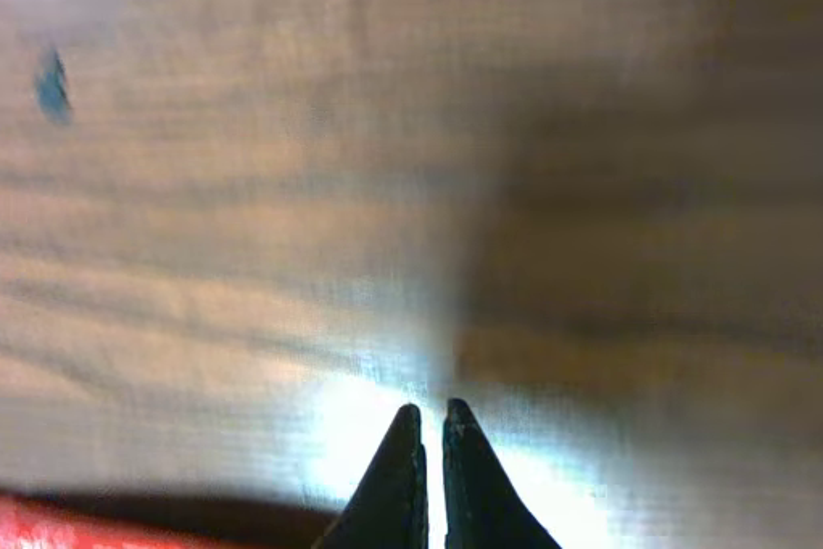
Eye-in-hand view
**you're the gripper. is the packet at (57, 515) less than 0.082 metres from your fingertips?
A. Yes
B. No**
B. No

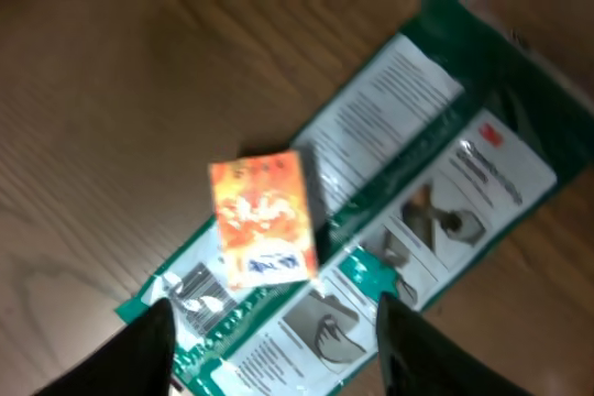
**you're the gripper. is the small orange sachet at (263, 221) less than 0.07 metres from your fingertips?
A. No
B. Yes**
A. No

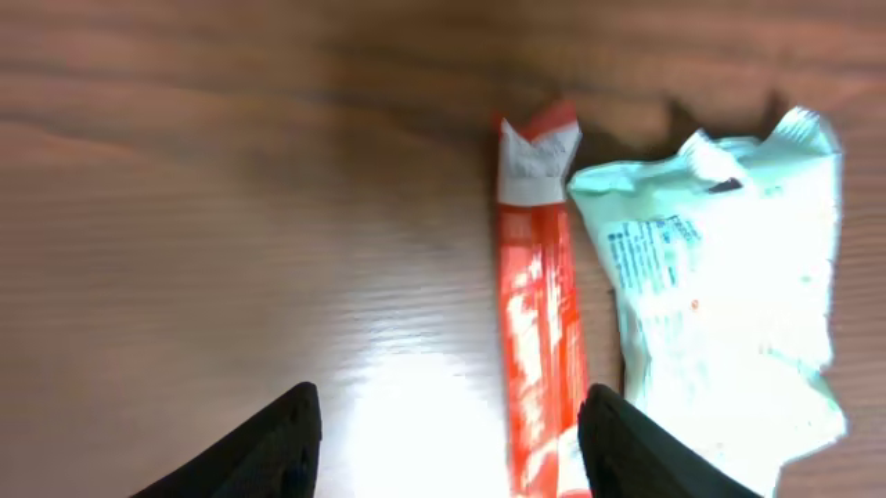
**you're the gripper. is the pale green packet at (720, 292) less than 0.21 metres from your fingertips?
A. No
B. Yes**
B. Yes

